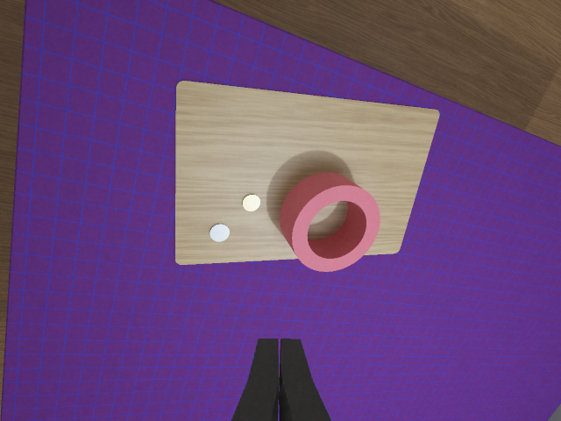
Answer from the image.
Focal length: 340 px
distance from camera to the coin at (x=219, y=232): 401 mm.
tool tip to the coin at (x=251, y=203): 292 mm.
left or right from the fingertips to the point at (x=230, y=170): Left.
